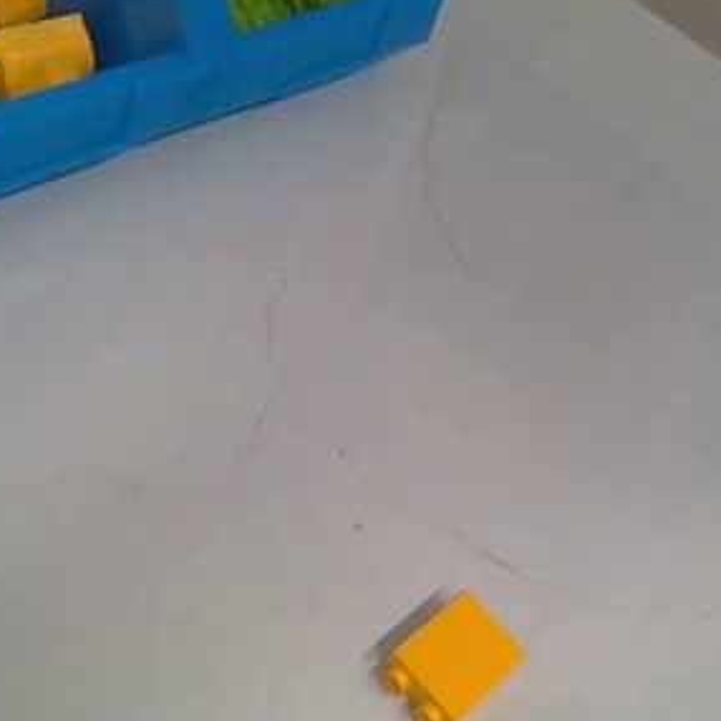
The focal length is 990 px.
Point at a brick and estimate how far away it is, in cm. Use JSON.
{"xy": [452, 664], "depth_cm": 33.6}
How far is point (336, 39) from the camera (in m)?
0.49
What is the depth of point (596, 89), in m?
0.60
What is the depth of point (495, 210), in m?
0.51
